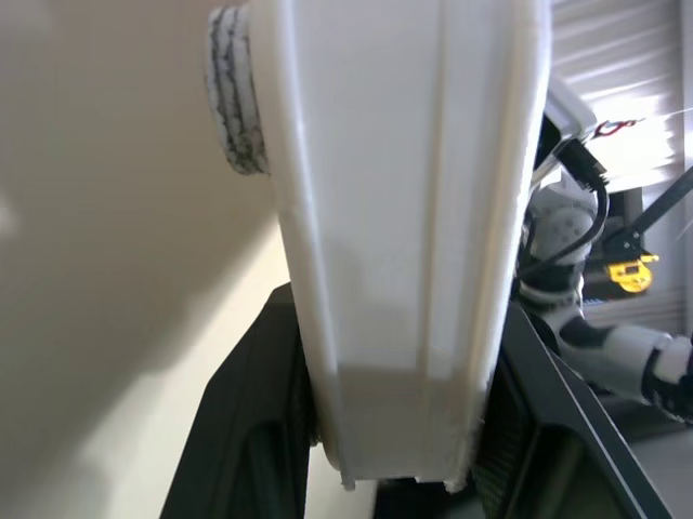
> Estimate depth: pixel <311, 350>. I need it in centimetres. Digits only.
6.2
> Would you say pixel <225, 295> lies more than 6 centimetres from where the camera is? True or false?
true
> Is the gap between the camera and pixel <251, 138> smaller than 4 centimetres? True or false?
false
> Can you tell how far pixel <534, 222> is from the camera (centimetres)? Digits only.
30.2
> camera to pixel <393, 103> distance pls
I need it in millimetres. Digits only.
52
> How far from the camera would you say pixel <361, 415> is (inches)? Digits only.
2.6
